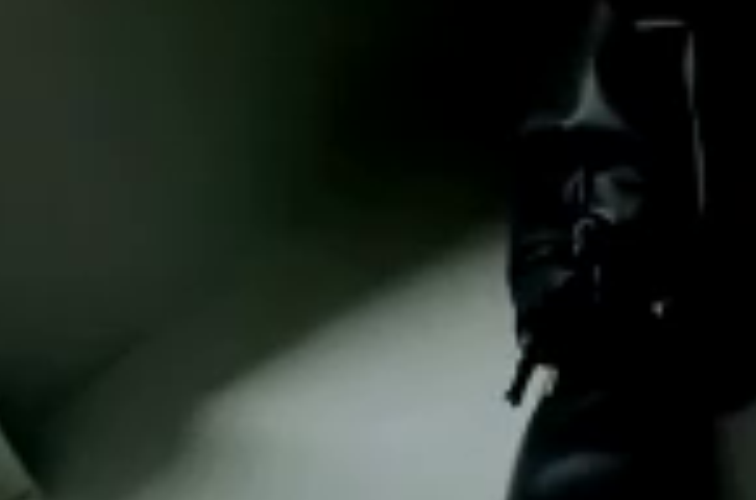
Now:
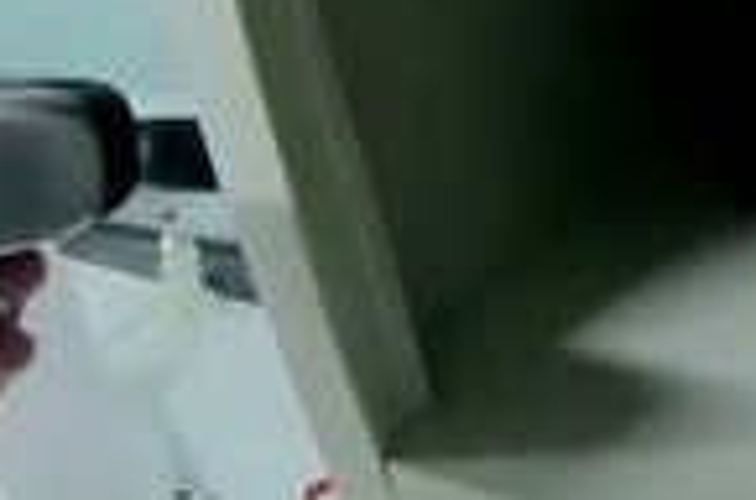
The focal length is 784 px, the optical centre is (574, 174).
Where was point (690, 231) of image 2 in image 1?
[402, 259]
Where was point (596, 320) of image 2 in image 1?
[260, 378]
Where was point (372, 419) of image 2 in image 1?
out of view
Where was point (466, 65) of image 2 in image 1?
[114, 50]
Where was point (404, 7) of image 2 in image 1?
out of view
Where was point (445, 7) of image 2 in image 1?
out of view
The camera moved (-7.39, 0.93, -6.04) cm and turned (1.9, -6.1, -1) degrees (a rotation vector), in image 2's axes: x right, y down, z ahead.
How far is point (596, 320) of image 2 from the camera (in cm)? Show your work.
Same point in image 1: (260, 378)
Lens distortion: too large to triangulate
Depth ≈ 27.7 cm
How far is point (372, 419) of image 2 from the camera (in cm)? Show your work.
Same point in image 1: out of view, so can't triangulate
Depth ≈ 21.9 cm
